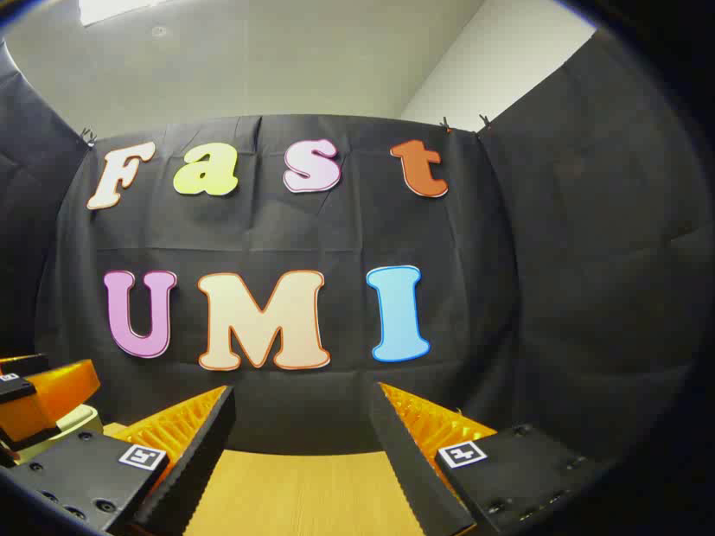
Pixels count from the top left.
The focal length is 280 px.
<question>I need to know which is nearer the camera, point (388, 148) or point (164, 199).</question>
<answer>Point (164, 199).</answer>
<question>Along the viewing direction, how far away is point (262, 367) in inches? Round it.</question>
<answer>~27 inches.</answer>
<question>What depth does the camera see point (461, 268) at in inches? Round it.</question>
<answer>~33 inches.</answer>
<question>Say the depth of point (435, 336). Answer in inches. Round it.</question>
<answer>~31 inches.</answer>
